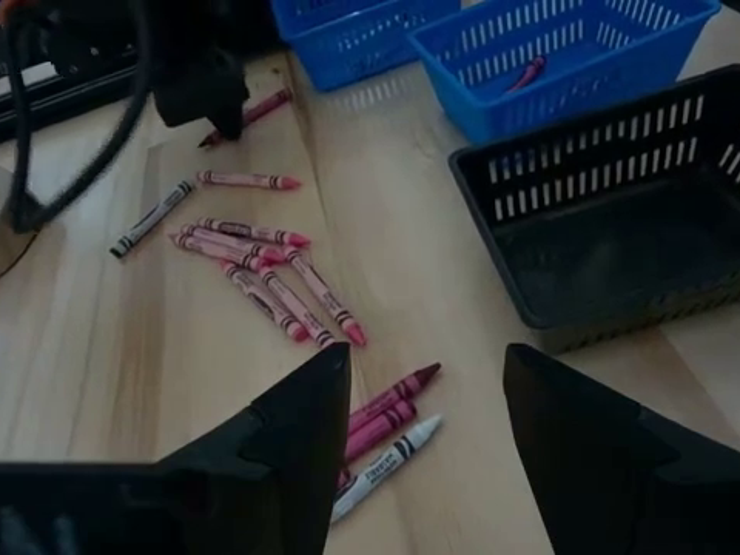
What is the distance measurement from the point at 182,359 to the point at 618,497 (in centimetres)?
26.3

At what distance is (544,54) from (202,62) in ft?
0.795

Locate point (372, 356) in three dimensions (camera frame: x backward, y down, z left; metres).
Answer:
(-0.254, 0.040, -0.001)

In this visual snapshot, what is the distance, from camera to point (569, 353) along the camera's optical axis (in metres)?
0.227

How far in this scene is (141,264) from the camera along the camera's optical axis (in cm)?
34.8

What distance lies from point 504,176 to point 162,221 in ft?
0.829

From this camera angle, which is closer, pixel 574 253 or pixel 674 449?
pixel 674 449

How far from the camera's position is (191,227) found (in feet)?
1.140

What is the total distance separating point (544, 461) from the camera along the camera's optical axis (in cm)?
8.4

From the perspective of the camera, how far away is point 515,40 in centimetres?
35.7

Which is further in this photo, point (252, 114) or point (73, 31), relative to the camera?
point (252, 114)

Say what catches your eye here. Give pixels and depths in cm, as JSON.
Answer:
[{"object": "maroon crayon", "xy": [400, 396], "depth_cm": 22.9}]

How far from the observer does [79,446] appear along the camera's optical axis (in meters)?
0.267

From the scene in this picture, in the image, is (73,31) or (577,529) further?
(73,31)

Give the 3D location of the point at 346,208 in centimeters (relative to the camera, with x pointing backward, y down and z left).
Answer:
(-32.9, -4.5, 1.5)

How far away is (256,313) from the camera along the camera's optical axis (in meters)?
0.292

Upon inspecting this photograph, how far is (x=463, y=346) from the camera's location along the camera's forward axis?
24.4cm

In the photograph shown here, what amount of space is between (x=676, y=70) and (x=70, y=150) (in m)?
0.511
